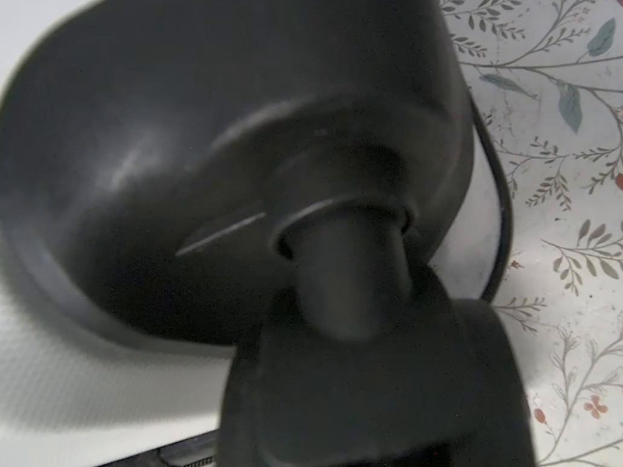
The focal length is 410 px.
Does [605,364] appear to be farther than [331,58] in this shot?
Yes

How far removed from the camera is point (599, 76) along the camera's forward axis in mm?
257

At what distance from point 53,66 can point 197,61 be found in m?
0.03

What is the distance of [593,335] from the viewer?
224 millimetres

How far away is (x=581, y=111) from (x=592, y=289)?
11.7 centimetres

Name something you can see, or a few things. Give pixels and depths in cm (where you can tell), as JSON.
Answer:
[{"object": "rounded black corner housing", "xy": [228, 140], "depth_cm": 6.0}, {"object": "black caster fork", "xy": [377, 410]}, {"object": "short stem", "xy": [353, 277]}]

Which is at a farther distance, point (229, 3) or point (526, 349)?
point (526, 349)

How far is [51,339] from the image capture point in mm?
92

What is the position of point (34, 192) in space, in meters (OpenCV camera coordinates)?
(-0.044, -0.006, 0.076)

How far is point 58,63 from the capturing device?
7.2 cm

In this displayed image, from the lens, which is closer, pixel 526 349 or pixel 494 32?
pixel 526 349

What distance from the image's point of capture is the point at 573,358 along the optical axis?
22.6 centimetres

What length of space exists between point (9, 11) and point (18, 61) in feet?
0.04

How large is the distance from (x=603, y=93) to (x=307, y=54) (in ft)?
0.96

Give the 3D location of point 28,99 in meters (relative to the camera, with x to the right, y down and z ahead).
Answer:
(-0.044, -0.020, 0.075)

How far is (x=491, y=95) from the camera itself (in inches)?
11.17

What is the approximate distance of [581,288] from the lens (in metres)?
0.23

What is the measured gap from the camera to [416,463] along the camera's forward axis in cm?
5.9
